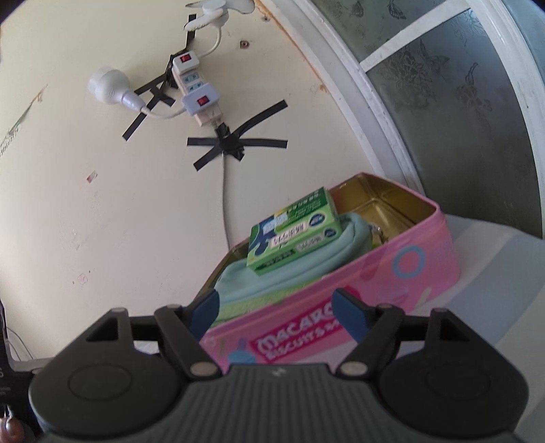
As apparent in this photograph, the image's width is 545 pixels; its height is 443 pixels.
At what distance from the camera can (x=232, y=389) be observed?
49 mm

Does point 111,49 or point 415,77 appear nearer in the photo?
point 415,77

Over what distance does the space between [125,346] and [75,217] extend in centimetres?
59.0

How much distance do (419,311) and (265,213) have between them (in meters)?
0.38

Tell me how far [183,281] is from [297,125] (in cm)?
41.2

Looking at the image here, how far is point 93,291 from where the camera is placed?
0.50 metres

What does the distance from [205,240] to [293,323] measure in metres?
0.36

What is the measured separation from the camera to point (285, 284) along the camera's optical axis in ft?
0.82

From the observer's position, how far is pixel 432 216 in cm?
16.4

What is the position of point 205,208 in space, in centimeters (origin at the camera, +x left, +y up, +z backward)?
(14.9, 5.7, -49.9)

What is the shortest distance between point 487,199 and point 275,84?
458mm

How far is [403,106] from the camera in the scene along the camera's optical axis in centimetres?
37.6

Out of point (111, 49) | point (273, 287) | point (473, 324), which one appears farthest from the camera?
point (111, 49)

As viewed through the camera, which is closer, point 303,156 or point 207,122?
point 207,122

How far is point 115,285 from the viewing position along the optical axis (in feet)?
1.65

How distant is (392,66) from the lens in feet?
1.06

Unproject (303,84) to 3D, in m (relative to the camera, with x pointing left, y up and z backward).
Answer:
(-0.052, 0.323, -0.469)

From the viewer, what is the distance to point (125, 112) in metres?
0.42

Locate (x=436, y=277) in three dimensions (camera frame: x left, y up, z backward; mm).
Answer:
(-127, -33, -175)

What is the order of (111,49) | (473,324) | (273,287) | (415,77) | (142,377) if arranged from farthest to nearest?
(111,49) → (415,77) → (273,287) → (473,324) → (142,377)

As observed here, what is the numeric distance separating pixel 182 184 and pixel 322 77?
36.8 cm

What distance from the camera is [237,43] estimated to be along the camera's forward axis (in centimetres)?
42.7

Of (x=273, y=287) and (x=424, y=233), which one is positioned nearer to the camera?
(x=424, y=233)
